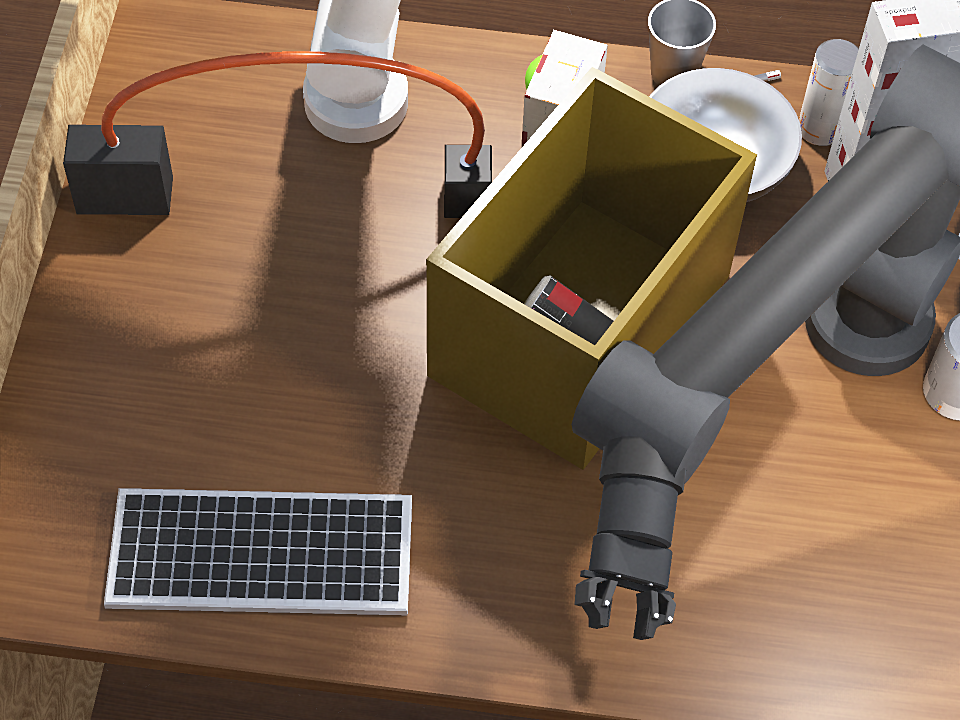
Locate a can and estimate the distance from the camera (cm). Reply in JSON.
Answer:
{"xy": [827, 90], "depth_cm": 216.3}

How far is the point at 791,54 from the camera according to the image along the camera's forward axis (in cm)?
330.6

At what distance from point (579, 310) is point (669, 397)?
21.2cm

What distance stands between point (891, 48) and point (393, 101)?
580 mm

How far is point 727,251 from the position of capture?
2078mm

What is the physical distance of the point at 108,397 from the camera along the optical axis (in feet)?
6.734

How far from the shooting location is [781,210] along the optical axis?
7.218 ft

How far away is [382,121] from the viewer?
2216 mm

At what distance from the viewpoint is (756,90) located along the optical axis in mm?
2229

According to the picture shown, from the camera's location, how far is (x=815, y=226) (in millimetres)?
1831

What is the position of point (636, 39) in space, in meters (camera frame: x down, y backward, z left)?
(-0.550, -3.317, -0.269)

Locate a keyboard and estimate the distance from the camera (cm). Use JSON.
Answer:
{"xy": [260, 552], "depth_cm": 194.2}

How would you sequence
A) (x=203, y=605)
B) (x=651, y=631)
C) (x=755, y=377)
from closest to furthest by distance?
(x=651, y=631) → (x=203, y=605) → (x=755, y=377)

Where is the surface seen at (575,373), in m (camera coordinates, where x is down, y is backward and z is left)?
(0.013, -1.877, -0.093)

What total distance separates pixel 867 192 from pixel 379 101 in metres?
0.641

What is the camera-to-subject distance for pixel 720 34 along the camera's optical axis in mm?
3327

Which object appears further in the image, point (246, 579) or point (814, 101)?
point (814, 101)

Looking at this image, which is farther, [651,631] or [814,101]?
[814,101]

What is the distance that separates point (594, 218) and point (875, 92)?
13.70 inches
